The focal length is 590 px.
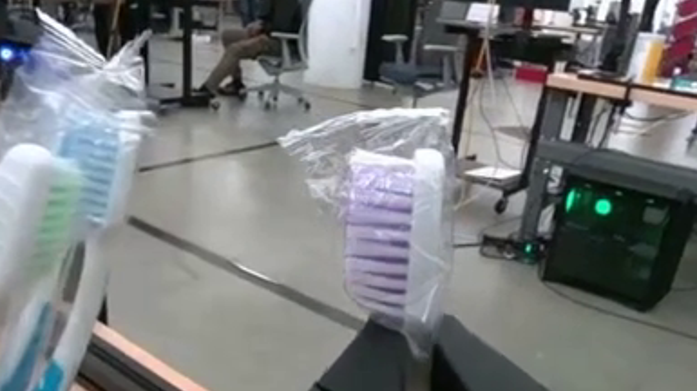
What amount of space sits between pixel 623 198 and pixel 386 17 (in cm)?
382.1

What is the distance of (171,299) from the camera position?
83.30 inches

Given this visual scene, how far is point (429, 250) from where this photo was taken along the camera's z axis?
9.7cm

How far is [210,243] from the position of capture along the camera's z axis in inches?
101.97

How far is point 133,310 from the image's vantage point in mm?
2004

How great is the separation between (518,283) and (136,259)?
1645 mm

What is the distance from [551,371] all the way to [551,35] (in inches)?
78.61

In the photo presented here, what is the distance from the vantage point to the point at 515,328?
2230 mm

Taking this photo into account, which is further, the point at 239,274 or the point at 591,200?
the point at 591,200

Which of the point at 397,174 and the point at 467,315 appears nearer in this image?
the point at 397,174

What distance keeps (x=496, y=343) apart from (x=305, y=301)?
28.72 inches

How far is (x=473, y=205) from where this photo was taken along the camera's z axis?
3607 mm

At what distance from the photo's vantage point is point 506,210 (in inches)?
138.77

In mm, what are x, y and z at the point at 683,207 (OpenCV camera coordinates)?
(1373, 49, 2378)

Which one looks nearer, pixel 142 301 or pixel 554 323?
pixel 142 301

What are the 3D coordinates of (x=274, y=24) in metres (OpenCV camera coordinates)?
(-0.647, -1.491, 5.275)

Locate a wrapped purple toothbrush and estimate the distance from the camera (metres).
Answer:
[375, 236], 0.099 metres

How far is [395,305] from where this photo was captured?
0.10m
